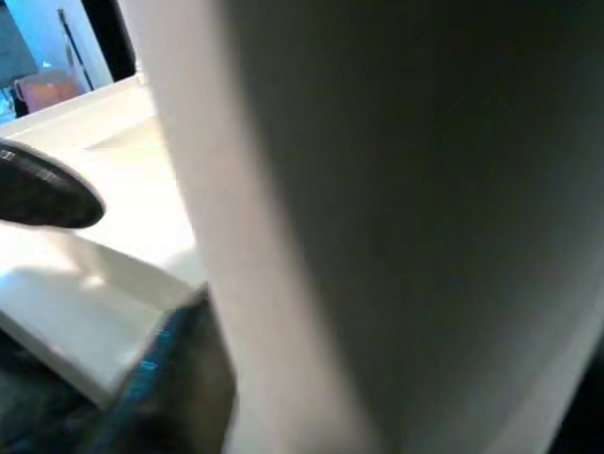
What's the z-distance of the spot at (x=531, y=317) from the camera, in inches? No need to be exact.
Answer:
The camera is 3 in from the spot at (x=531, y=317).
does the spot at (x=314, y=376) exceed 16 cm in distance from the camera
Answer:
No
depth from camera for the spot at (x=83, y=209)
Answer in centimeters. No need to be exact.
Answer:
Roughly 14 cm.
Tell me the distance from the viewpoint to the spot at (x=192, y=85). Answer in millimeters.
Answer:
The depth is 42 mm.
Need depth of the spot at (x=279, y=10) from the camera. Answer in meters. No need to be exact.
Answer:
It's 0.04 m away.
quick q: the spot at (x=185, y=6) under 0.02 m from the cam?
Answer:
No
